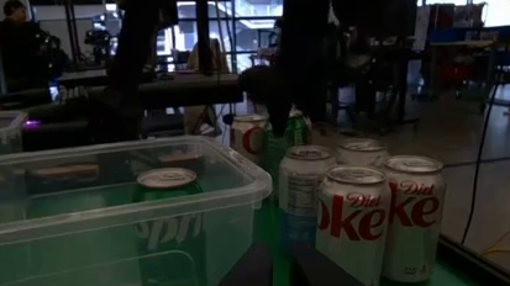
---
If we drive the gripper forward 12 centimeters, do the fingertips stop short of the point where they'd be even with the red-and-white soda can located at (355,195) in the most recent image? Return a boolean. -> true
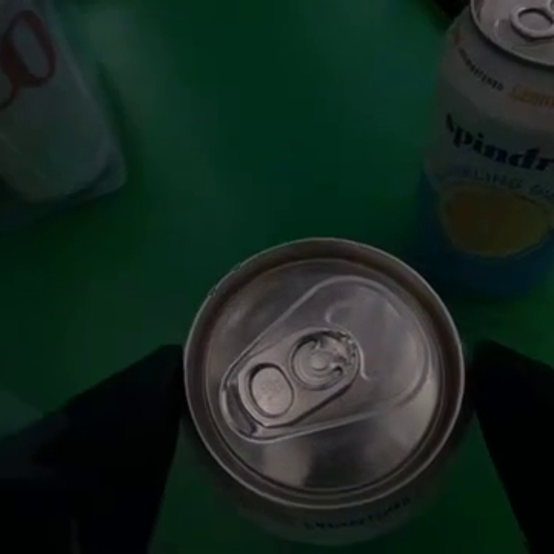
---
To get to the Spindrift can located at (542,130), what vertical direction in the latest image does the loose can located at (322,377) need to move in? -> up
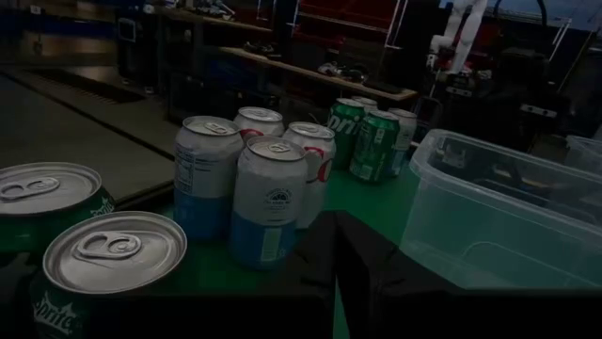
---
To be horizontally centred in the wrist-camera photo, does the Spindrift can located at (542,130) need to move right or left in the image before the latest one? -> left
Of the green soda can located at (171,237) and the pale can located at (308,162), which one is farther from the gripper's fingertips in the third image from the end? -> pale can
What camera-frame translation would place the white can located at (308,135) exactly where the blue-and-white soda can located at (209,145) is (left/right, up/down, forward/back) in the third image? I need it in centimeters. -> left 9.4; down 1.6; back 5.2
